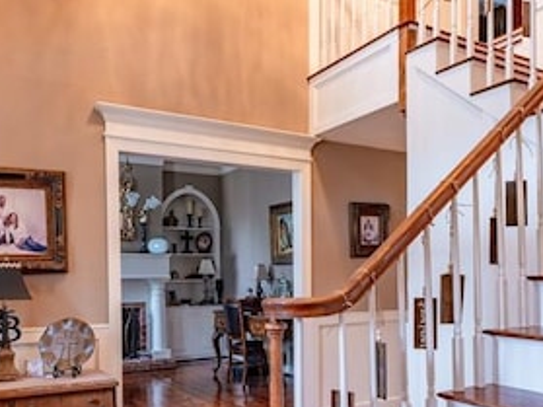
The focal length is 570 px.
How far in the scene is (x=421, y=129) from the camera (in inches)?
133

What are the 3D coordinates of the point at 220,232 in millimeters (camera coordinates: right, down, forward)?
(-816, 506, 9222)

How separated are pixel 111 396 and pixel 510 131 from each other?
2439 mm

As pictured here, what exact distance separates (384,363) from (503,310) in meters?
0.67

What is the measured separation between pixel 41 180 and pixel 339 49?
234 centimetres

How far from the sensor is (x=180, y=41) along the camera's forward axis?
415 cm

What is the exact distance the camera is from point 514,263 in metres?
2.58

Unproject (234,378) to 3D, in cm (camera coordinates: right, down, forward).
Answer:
(-44, 211, 659)

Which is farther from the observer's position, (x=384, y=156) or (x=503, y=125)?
(x=384, y=156)

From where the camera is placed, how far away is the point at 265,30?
4.51 m

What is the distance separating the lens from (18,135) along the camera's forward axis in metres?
3.53

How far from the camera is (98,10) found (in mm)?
3895

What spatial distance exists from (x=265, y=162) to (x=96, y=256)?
1.47m

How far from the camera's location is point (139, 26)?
4017mm

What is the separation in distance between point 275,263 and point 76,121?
185 inches

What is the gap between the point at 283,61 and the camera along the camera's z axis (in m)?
4.55

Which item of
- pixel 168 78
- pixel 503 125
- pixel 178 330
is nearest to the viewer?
pixel 503 125

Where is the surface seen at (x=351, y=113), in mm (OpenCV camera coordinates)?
(566, -610, 4146)

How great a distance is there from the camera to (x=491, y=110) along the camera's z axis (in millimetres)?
2948

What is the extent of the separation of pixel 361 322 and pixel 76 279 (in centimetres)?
232

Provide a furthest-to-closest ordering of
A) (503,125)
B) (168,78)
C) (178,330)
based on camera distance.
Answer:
1. (178,330)
2. (168,78)
3. (503,125)

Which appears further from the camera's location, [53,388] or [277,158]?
[277,158]

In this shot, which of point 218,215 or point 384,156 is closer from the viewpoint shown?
point 384,156
